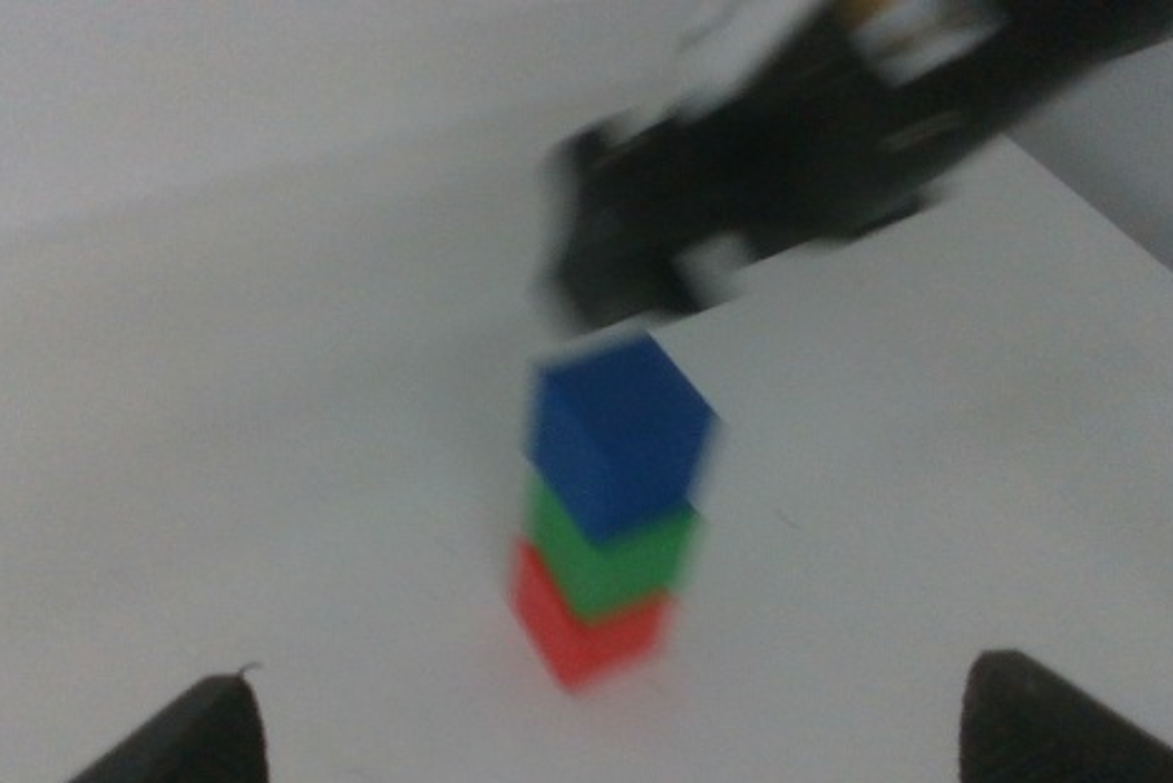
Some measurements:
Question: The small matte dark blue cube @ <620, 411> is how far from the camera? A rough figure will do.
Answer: 41 cm

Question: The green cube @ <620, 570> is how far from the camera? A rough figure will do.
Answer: 44 cm

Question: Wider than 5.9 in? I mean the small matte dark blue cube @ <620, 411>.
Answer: No

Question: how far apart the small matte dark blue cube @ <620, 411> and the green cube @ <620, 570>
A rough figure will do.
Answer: 7 cm

